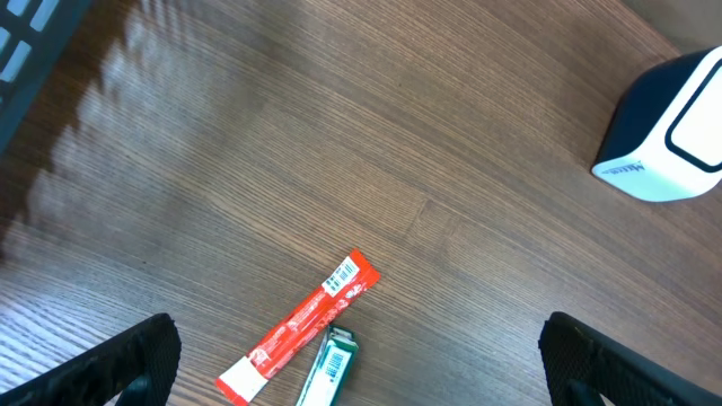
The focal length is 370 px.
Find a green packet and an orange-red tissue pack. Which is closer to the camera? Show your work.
Green packet: at (324, 381), depth ≈ 28.0 cm
Orange-red tissue pack: at (354, 276), depth ≈ 31.6 cm
Comparison: 28.0 < 31.6
Closer to the camera: green packet
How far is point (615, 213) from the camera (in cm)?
38.0
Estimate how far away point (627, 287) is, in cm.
38.4
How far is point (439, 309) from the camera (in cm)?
33.8
